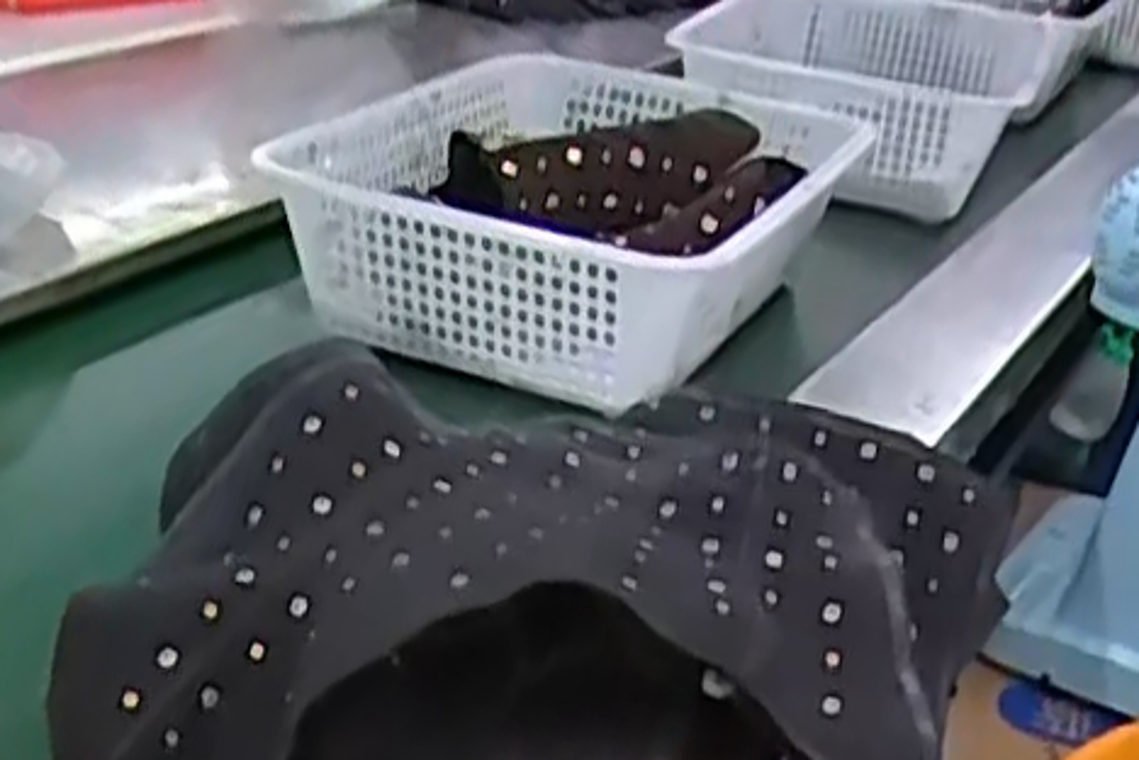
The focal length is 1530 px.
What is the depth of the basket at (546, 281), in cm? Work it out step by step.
Edge pixels: (249, 160), (784, 278)
Real size ≈ 35.5 cm
Size in pixels = √((784 - 249)² + (278 - 160)²) = 548 px
Distance = focal length × real size / size in pixels = 1530 × 35.5 / 548 = 99.1 cm
